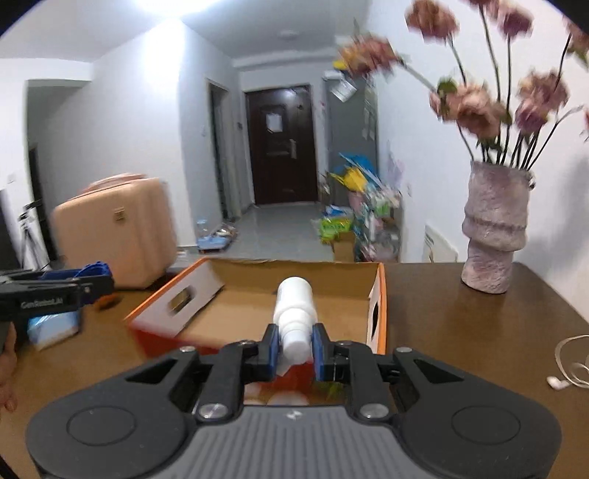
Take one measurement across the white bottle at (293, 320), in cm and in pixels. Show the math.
True size ≈ 2.5 cm
Opposite edges: (273, 320), (316, 320)
Apparent size = 316 - 273 = 43 px
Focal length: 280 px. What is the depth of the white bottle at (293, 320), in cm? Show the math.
Distance from the camera = focal length · true size / apparent size = 280 · 2.5 / 43 = 16.3 cm
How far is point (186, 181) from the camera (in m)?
2.596
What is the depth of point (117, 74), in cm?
208.4
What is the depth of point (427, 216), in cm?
136.5
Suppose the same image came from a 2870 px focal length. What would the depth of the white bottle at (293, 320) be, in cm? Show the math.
Distance from the camera = focal length · true size / apparent size = 2870 · 2.5 / 43 = 166.9 cm
